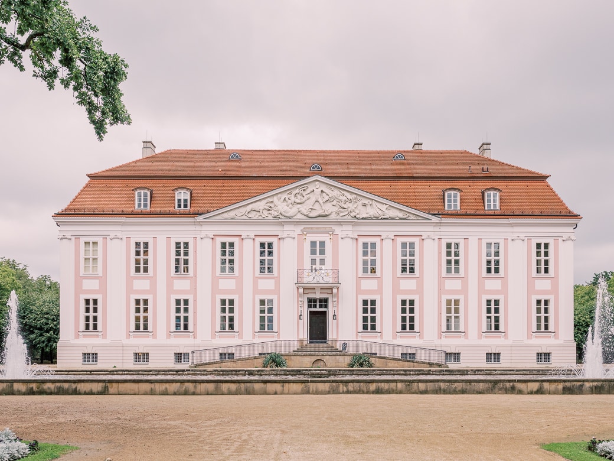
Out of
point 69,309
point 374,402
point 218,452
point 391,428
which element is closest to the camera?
point 218,452

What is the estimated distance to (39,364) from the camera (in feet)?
125

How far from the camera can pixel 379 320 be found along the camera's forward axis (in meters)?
38.2

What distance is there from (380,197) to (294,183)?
5.02m

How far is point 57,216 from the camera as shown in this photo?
38.3 meters

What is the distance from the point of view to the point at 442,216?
38.4 m

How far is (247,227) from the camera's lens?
38619 millimetres

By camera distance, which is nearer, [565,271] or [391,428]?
[391,428]

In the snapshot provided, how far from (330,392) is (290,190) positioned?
62.2ft

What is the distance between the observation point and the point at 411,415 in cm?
1668

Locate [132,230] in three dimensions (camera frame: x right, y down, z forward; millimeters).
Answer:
(-10062, 17, 38656)

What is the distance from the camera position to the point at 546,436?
1439cm

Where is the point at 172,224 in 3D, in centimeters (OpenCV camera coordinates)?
(-778, -36, 3862)

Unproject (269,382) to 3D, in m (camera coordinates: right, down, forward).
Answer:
(-1.19, 4.83, 21.30)

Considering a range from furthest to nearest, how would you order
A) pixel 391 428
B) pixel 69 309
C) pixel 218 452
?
pixel 69 309, pixel 391 428, pixel 218 452

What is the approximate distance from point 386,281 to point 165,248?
1290cm

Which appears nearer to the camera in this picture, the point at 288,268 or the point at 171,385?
the point at 171,385

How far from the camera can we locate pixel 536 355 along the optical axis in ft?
123

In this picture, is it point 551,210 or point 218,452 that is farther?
point 551,210

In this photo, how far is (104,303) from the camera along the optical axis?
3827 cm

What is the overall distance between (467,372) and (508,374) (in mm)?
1617

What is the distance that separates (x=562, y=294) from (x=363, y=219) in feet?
40.0

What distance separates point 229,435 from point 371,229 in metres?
25.3
